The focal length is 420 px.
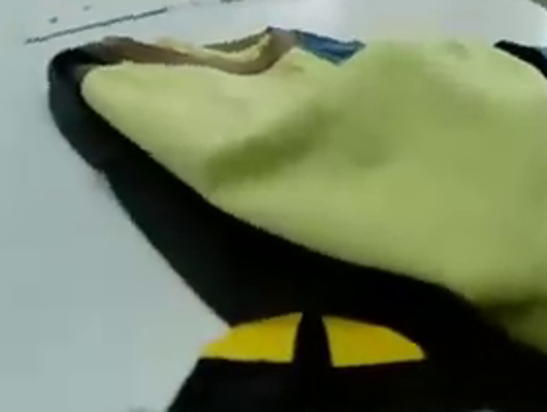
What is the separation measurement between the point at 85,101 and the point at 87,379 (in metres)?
0.133

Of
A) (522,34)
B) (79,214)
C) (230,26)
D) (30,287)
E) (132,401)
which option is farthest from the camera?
(522,34)

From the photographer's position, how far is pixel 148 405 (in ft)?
0.354

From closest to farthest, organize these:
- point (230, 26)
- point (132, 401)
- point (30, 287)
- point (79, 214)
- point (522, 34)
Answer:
point (132, 401)
point (30, 287)
point (79, 214)
point (230, 26)
point (522, 34)

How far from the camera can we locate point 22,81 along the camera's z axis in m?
0.223

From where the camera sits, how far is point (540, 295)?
10.1 cm

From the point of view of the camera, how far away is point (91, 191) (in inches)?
6.52

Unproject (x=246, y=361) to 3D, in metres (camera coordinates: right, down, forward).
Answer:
(-0.007, 0.039, 0.099)

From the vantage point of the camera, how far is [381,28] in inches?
13.09

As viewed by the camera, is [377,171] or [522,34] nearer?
[377,171]

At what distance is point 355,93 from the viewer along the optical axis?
134 mm

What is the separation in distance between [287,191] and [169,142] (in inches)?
2.02

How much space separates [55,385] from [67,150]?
11.6cm

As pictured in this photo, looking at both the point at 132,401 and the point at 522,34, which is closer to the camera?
the point at 132,401

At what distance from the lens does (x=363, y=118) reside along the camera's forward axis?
13.2cm

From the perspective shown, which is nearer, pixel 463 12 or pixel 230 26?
pixel 230 26

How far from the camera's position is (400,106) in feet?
0.425

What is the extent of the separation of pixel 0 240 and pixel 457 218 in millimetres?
166

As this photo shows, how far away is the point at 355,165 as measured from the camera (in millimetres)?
129

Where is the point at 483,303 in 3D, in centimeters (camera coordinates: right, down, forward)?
(5.9, 3.0, 10.6)

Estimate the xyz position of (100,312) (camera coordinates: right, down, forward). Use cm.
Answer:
(-5.8, 3.7, 12.7)

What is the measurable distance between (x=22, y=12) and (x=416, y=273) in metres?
0.395

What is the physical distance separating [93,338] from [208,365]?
0.159 ft
